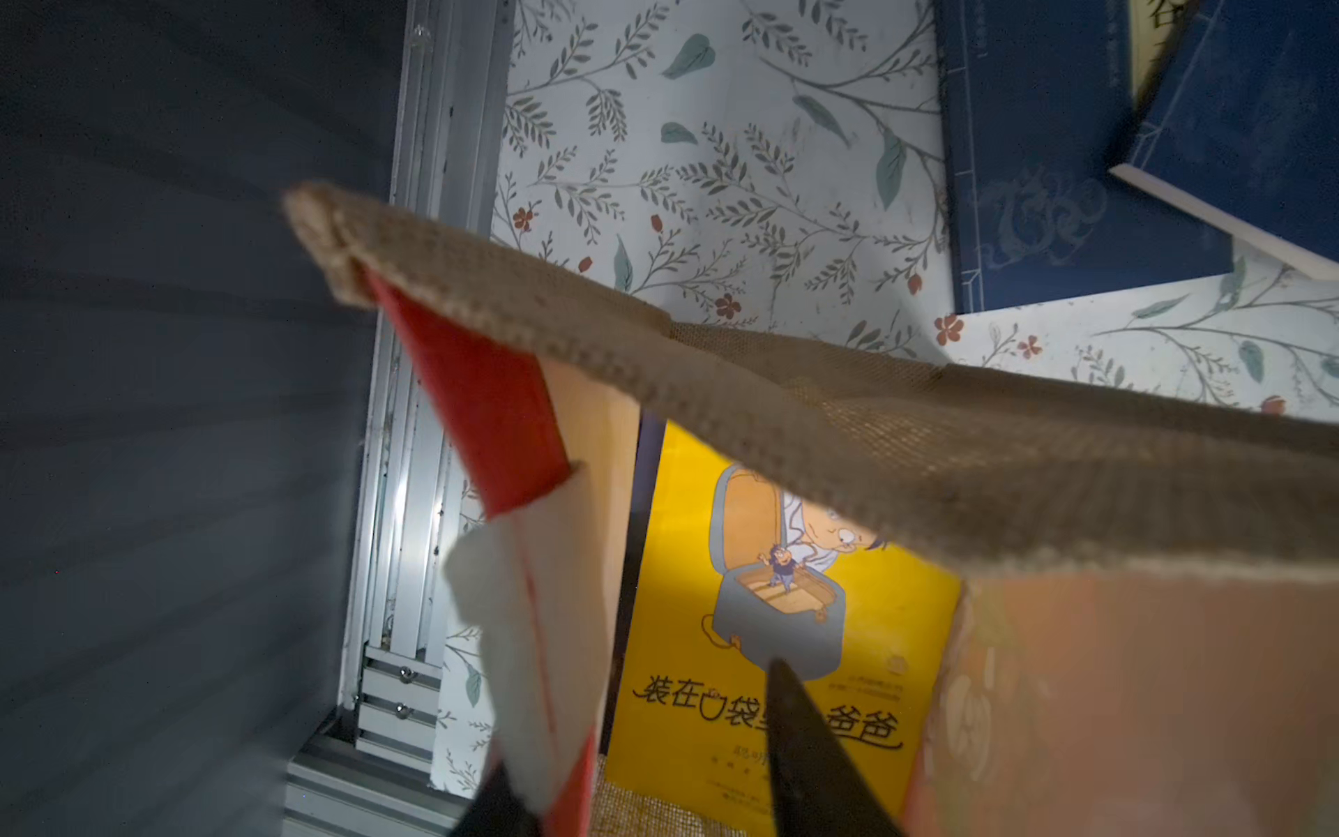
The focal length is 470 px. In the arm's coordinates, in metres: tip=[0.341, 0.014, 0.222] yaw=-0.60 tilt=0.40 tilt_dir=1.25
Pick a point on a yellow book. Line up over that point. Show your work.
Yellow book: pixel (764, 579)
Where the gripper would land: (701, 502)
Gap right in the image ≈ 0.031 m
Gap up in the image ≈ -0.035 m
Image right, in the arm's axes = (cos(yaw), sin(yaw)) = (cos(-0.60), sin(-0.60)) = (0.825, -0.565)
Image up, in the arm's axes = (-sin(yaw), cos(yaw)) = (0.565, 0.825)
Move = gap right × image right + gap up × image up = 0.031 × (0.825, -0.565) + (-0.035) × (0.565, 0.825) = (0.006, -0.046) m
Goal = tip + move = (0.341, 0.014) + (0.006, -0.046) = (0.347, -0.032) m
Length of the move = √(0.006² + (-0.046)²) = 0.046 m
Already lined up (within 0.02 m)? 0.046 ≥ 0.02, so no
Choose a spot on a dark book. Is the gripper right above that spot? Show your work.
Dark book: pixel (1057, 234)
Where the gripper would land: (701, 502)
Gap right in the image ≈ 0.188 m
Gap up in the image ≈ 0.127 m
Image right, in the arm's axes = (cos(yaw), sin(yaw)) = (cos(-0.60), sin(-0.60)) = (0.825, -0.565)
Image up, in the arm's axes = (-sin(yaw), cos(yaw)) = (0.565, 0.825)
Move = gap right × image right + gap up × image up = 0.188 × (0.825, -0.565) + 0.127 × (0.565, 0.825) = (0.227, -0.001) m
Goal = tip + move = (0.341, 0.014) + (0.227, -0.001) = (0.568, 0.013) m
Length of the move = √(0.227² + (-0.001)²) = 0.227 m
Lined up (within 0.02 m)? 0.227 ≥ 0.02, so no
